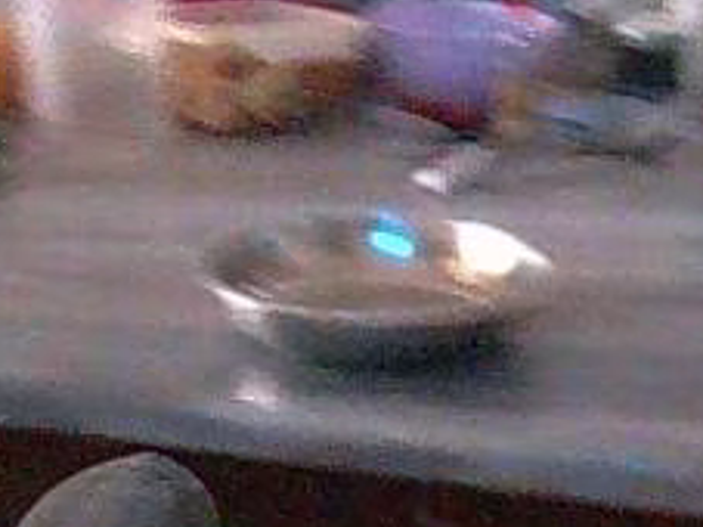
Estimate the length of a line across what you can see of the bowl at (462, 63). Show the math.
True size ≈ 10.3 cm
Opposite edges: (379, 63), (537, 63)
Size in pixels = 537 - 379 = 158 px
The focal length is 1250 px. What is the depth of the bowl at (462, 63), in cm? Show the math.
Depth = focal length * true size / size in pixels = 1250 * 10.3 / 158 = 81.5 cm
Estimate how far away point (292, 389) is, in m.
0.419
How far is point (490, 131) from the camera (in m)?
0.734
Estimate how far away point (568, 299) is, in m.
0.488
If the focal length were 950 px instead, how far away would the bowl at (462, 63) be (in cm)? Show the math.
Depth = focal length * true size / size in pixels = 950 * 10.3 / 158 = 61.9 cm
